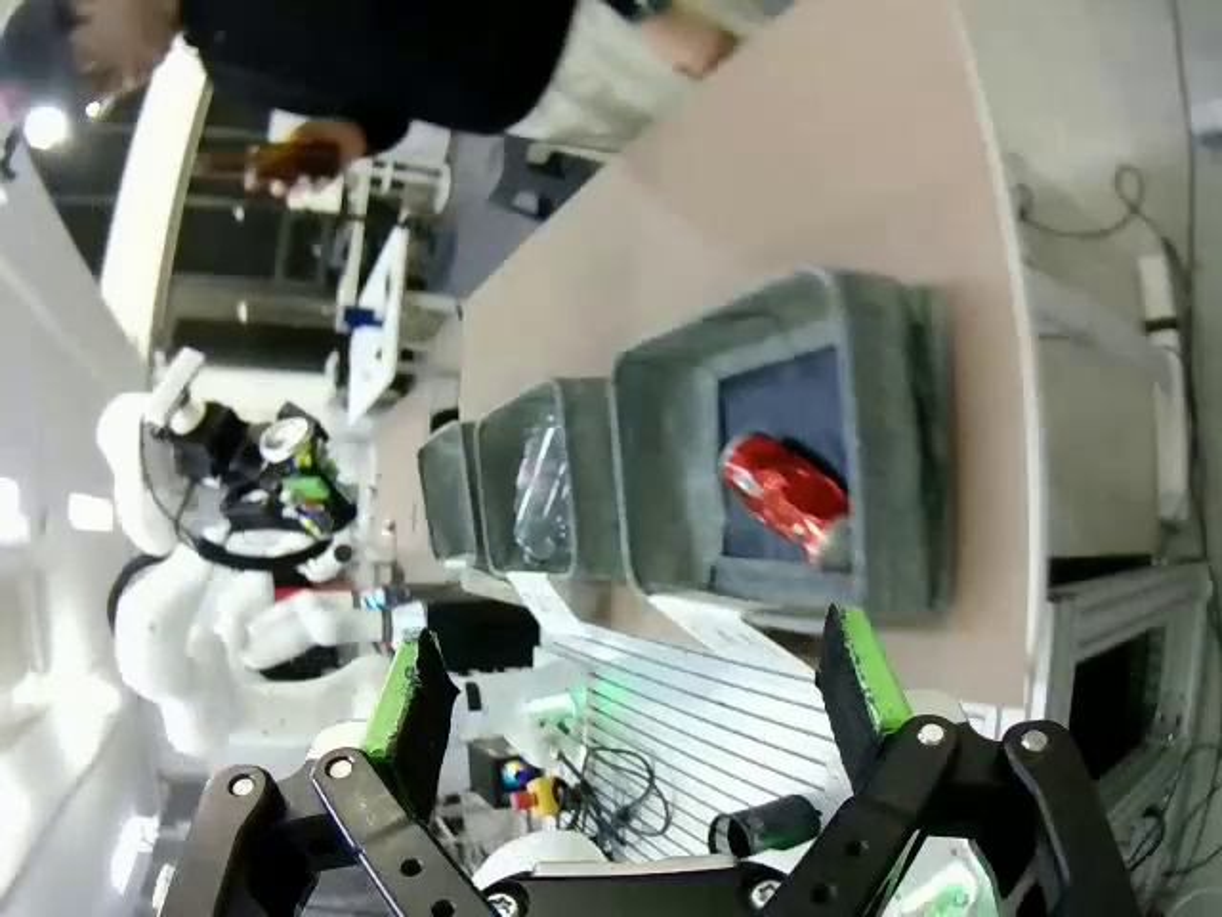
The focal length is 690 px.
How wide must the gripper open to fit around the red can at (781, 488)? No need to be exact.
Side to side, the width of the red can at (781, 488) is about 6 centimeters.
